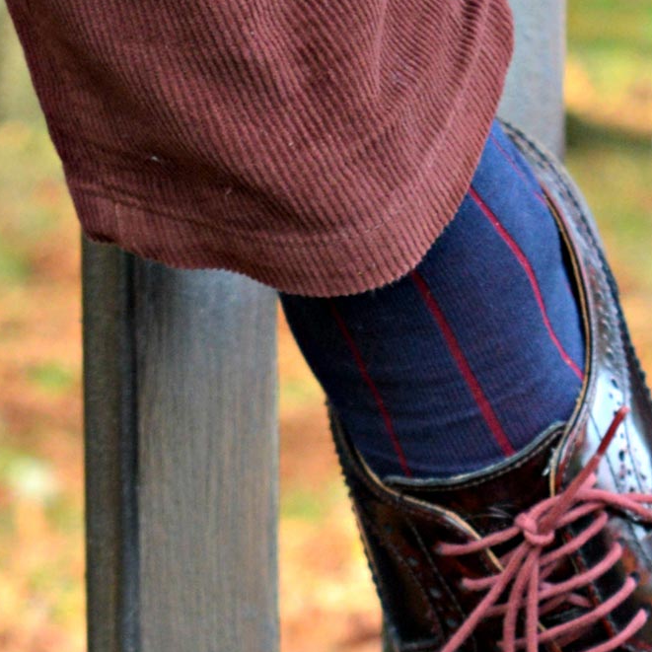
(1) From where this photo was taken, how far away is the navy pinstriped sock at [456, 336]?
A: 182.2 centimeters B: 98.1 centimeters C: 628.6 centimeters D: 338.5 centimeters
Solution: B: 98.1 centimeters
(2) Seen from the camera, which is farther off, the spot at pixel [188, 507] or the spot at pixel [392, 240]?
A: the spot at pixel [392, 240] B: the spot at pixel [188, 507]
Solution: B: the spot at pixel [188, 507]
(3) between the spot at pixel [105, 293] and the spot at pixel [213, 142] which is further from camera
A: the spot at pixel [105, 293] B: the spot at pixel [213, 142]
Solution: A: the spot at pixel [105, 293]
